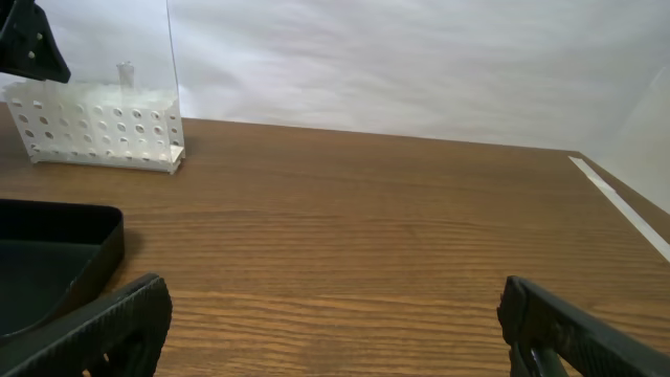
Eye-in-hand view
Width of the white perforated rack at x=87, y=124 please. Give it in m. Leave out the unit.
0.100

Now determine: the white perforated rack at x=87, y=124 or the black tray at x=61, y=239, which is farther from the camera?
white perforated rack

